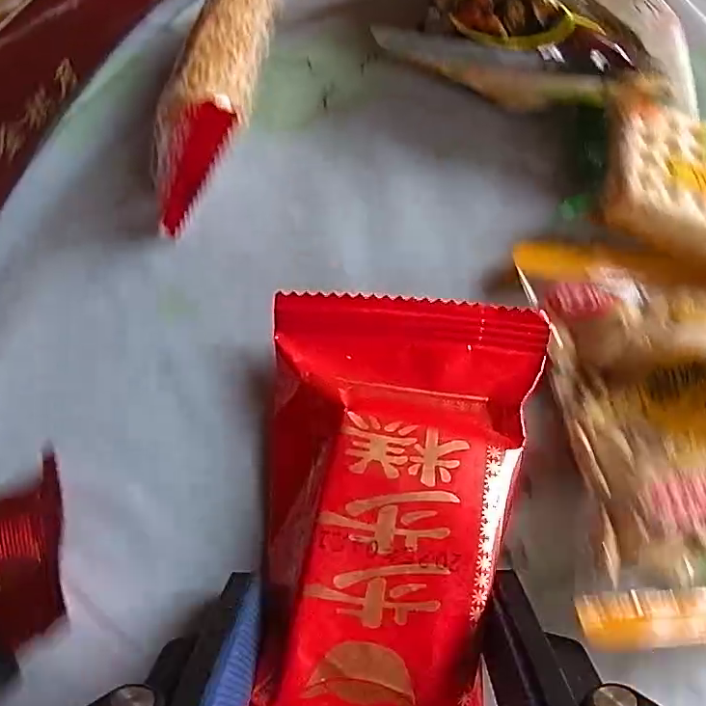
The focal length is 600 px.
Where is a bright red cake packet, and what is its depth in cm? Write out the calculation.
Pixel: (398, 408)
Endpoints: (268, 545), (494, 567)
Apparent size = sqrt((494 - 268)**2 + (567 - 545)**2) = 227 px
Actual size ~ 4.6 cm
Depth = focal length * actual size / apparent size = 600 * 4.6 / 227 = 12.2 cm
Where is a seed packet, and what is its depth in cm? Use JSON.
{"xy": [688, 399], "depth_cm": 11.5}
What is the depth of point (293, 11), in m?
0.18
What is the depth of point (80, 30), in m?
0.15
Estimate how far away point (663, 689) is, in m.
0.12
